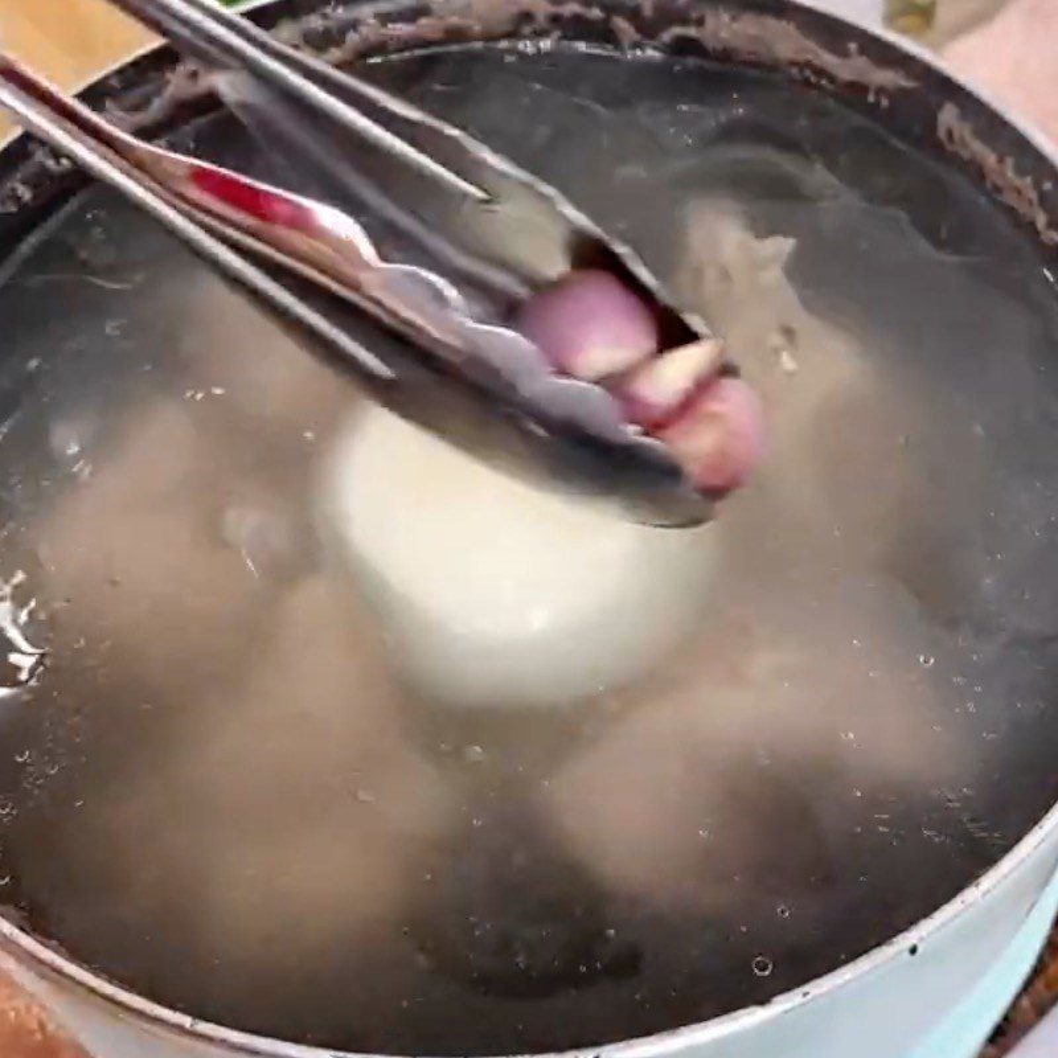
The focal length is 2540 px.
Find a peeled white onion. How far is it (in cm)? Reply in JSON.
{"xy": [503, 574], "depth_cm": 59.3}
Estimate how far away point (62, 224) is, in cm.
69.9
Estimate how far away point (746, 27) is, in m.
0.69
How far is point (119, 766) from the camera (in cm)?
58.2
